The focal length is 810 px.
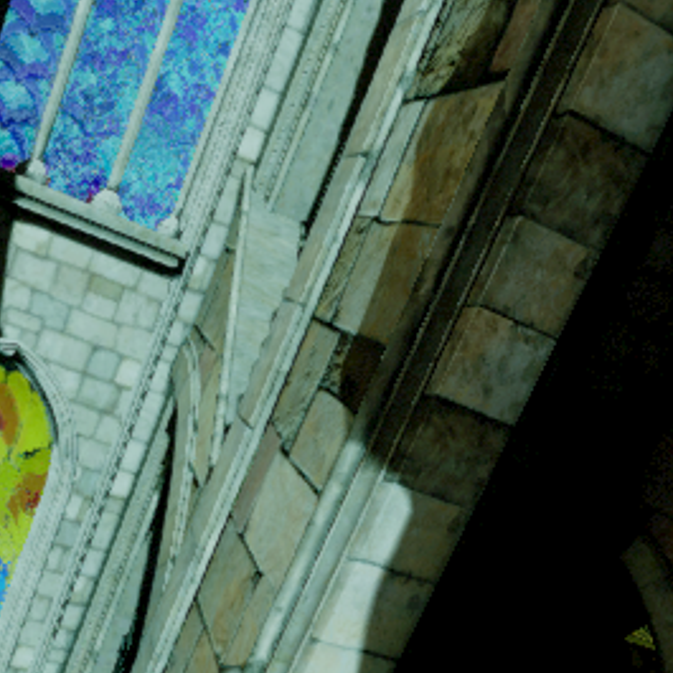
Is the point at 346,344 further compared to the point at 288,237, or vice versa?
the point at 288,237

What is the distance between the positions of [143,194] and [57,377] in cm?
910

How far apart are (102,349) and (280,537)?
5105 millimetres

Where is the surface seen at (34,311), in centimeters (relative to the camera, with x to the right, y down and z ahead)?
(-326, -24, 852)

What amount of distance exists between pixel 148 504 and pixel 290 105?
4402 millimetres

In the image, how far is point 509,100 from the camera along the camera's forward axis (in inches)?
148

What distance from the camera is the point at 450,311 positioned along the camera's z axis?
3789 millimetres

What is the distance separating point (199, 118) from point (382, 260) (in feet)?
42.4

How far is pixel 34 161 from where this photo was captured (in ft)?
27.9

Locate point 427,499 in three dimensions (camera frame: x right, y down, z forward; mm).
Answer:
(409, 777, 3786)

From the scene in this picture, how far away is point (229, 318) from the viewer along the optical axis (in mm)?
7162

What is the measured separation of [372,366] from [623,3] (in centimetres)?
178

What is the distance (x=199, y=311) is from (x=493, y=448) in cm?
554

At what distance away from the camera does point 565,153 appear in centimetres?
369

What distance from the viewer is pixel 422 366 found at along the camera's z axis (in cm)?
380

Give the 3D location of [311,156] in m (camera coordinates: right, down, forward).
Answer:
(-0.32, -1.72, 8.58)

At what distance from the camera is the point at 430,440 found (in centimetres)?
374

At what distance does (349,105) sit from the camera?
862 centimetres

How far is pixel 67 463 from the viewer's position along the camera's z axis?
8.84m
